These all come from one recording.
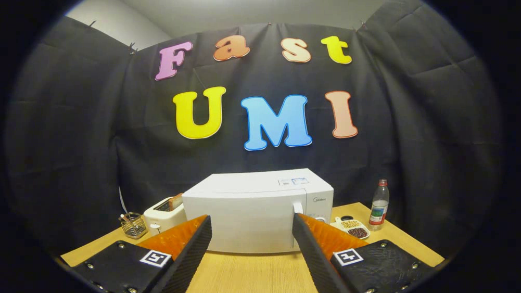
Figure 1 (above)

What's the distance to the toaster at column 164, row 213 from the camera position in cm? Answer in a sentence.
The toaster at column 164, row 213 has a depth from the camera of 41.9 cm.
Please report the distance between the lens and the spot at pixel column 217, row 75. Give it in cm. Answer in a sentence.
The image puts the spot at pixel column 217, row 75 at a depth of 88.1 cm.
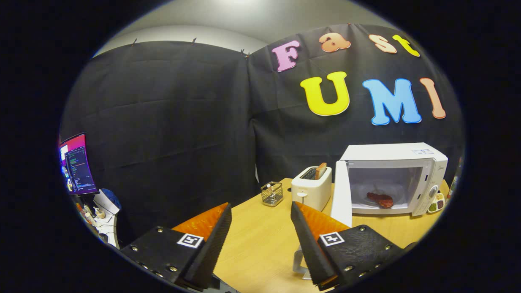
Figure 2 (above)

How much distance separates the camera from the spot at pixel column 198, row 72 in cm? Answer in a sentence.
The image puts the spot at pixel column 198, row 72 at a depth of 74.3 cm.
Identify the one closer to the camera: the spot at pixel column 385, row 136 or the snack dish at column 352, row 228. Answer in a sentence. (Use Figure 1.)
Of the spot at pixel column 385, row 136 and the snack dish at column 352, row 228, the one in front from the camera's view is the snack dish at column 352, row 228.
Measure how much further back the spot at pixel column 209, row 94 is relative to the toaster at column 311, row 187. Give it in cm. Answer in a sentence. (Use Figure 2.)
Relative to the camera, the spot at pixel column 209, row 94 is deeper than the toaster at column 311, row 187 by 41.0 cm.
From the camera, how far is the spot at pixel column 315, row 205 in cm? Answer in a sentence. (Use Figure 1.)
Seen from the camera, the spot at pixel column 315, row 205 lies at a depth of 37.0 cm.
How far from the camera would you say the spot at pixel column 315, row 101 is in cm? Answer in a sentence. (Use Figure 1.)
Along the camera's viewing axis, the spot at pixel column 315, row 101 is 84.6 cm out.
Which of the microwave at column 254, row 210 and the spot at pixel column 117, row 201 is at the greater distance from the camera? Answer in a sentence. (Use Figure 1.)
When the microwave at column 254, row 210 and the spot at pixel column 117, row 201 are compared by camera distance, the farther is the spot at pixel column 117, row 201.
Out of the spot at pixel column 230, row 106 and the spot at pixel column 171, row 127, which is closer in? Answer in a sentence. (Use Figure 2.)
Of the spot at pixel column 230, row 106 and the spot at pixel column 171, row 127, the one in front from the camera's view is the spot at pixel column 171, row 127.
